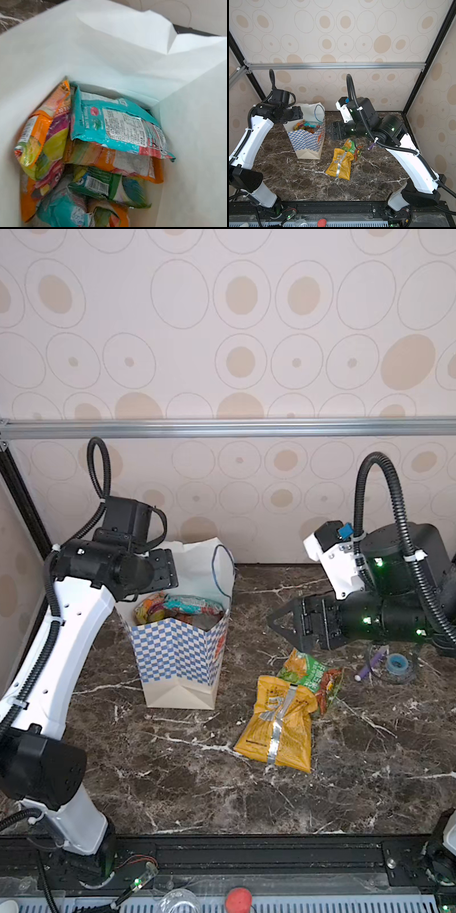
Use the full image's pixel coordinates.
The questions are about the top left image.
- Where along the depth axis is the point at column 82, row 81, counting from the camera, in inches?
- The depth is 13.0 inches.
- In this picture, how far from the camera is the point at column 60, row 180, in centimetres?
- 32.2 centimetres.
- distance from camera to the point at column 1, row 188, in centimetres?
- It's about 22.3 centimetres away.
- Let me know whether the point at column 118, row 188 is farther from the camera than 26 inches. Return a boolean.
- false
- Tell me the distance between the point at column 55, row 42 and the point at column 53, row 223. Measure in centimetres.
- That's roughly 20.5 centimetres.
